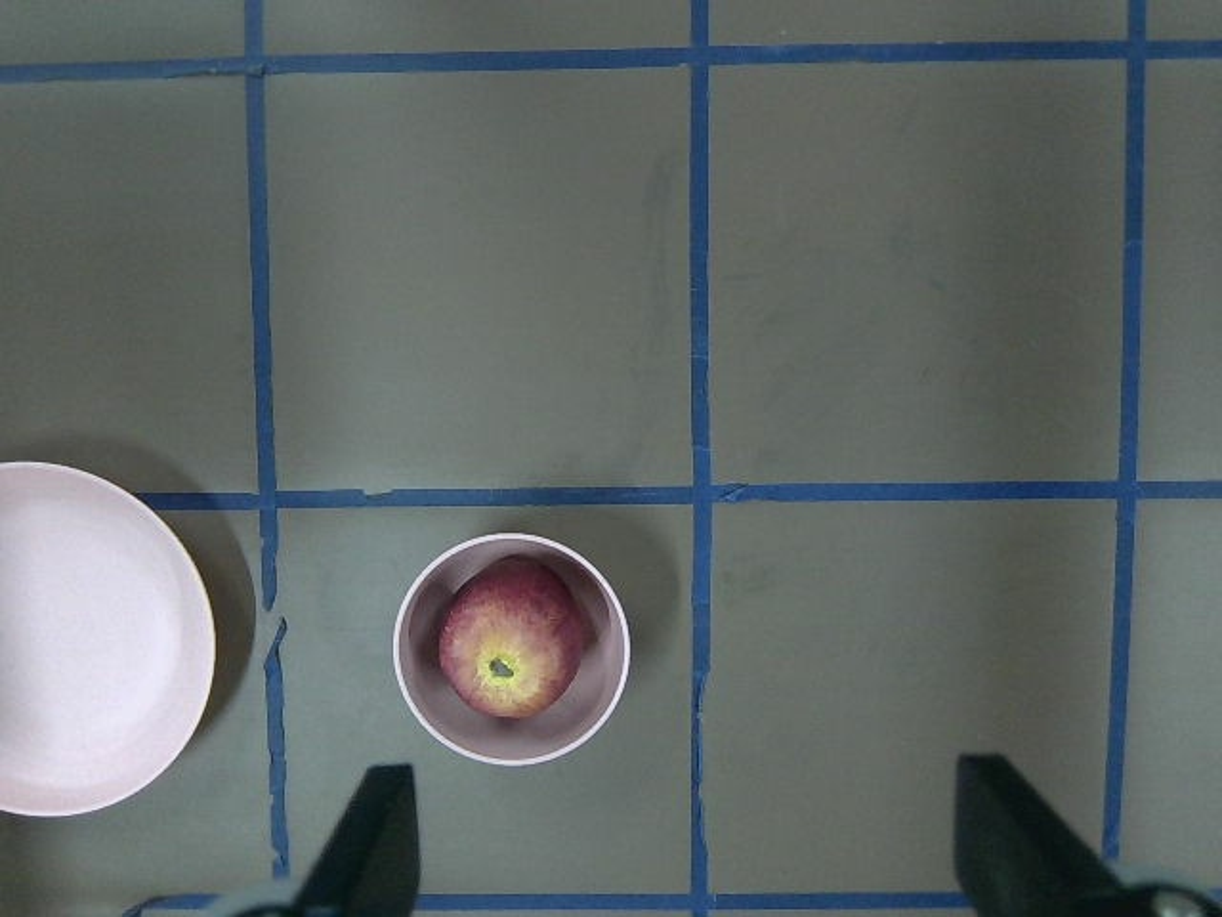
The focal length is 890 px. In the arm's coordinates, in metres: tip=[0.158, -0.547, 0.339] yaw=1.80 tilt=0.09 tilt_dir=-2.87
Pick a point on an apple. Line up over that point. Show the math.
Apple: pixel (510, 648)
Where the gripper would land: (645, 557)
Offset right in the picture ≈ -0.068 m
Offset up in the picture ≈ -0.035 m
Picture right, in the arm's axes = (cos(yaw), sin(yaw)) = (cos(1.80), sin(1.80)) = (-0.227, 0.974)
Picture up, in the arm's axes = (-sin(yaw), cos(yaw)) = (-0.974, -0.227)
Move = offset right × picture right + offset up × picture up = -0.068 × (-0.227, 0.974) + (-0.035) × (-0.974, -0.227) = (0.050, -0.058) m
Target = tip + move = (0.158, -0.547) + (0.050, -0.058) = (0.208, -0.605) m
Length of the move = √(0.050² + (-0.058)²) = 0.077 m
Lined up already (within 0.02 m)? 0.077 ≥ 0.02, so no
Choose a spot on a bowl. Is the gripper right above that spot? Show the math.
Bowl: pixel (493, 740)
Where the gripper would land: (645, 557)
Offset right in the picture ≈ -0.083 m
Offset up in the picture ≈ -0.091 m
Picture right, in the arm's axes = (cos(yaw), sin(yaw)) = (cos(1.80), sin(1.80)) = (-0.227, 0.974)
Picture up, in the arm's axes = (-sin(yaw), cos(yaw)) = (-0.974, -0.227)
Move = offset right × picture right + offset up × picture up = -0.083 × (-0.227, 0.974) + (-0.091) × (-0.974, -0.227) = (0.107, -0.060) m
Target = tip + move = (0.158, -0.547) + (0.107, -0.060) = (0.265, -0.607) m
Length of the move = √(0.107² + (-0.060)²) = 0.123 m
Lined up (within 0.02 m)? 0.123 ≥ 0.02, so no
